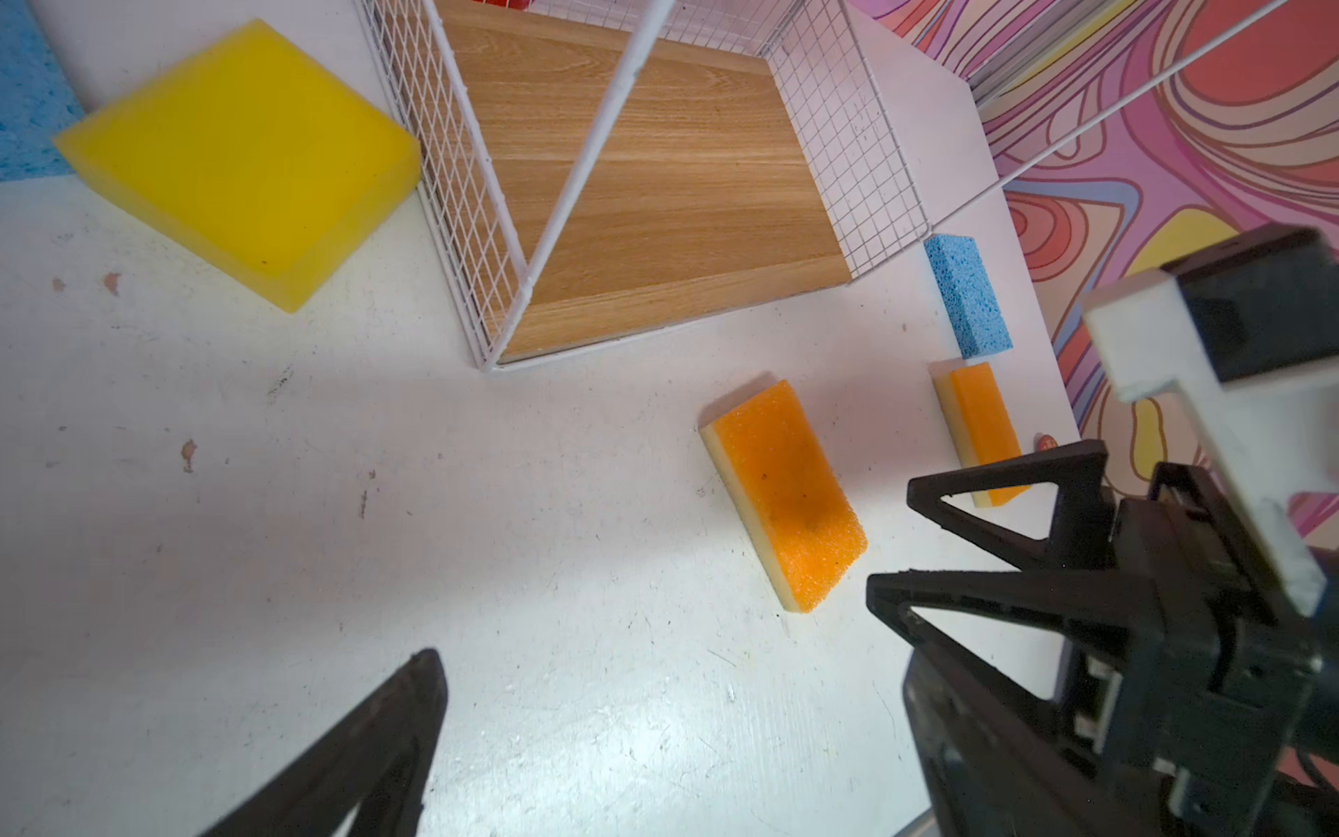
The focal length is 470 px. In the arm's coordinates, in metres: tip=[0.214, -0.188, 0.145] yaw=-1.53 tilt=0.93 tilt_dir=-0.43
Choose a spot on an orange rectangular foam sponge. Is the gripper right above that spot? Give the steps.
Orange rectangular foam sponge: pixel (983, 434)
Going straight down, the gripper lands at: (507, 630)
Offset right in the picture ≈ 0.387 m
Offset up in the picture ≈ 0.132 m
Picture right, in the arm's axes = (cos(yaw), sin(yaw)) = (cos(-1.53), sin(-1.53)) = (0.041, -0.999)
Picture up, in the arm's axes = (-sin(yaw), cos(yaw)) = (0.999, 0.041)
Move = offset right · picture right + offset up · picture up = 0.387 · (0.041, -0.999) + 0.132 · (0.999, 0.041) = (0.148, -0.381) m
New position = tip + move = (0.214, -0.188) + (0.148, -0.381) = (0.362, -0.569) m
Distance to move = √(0.148² + (-0.381)²) = 0.409 m
Lined up (within 0.02 m)? 0.409 ≥ 0.02, so no
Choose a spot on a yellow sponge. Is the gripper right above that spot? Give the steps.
Yellow sponge: pixel (244, 152)
Going straight down, the gripper lands at: (507, 630)
Offset right in the picture ≈ -0.120 m
Offset up in the picture ≈ 0.160 m
Picture right, in the arm's axes = (cos(yaw), sin(yaw)) = (cos(-1.53), sin(-1.53)) = (0.041, -0.999)
Picture up, in the arm's axes = (-sin(yaw), cos(yaw)) = (0.999, 0.041)
Move = offset right · picture right + offset up · picture up = -0.120 · (0.041, -0.999) + 0.160 · (0.999, 0.041) = (0.155, 0.126) m
New position = tip + move = (0.214, -0.188) + (0.155, 0.126) = (0.369, -0.062) m
Distance to move = √(0.155² + 0.126²) = 0.200 m
Lined up (within 0.02 m)? 0.200 ≥ 0.02, so no
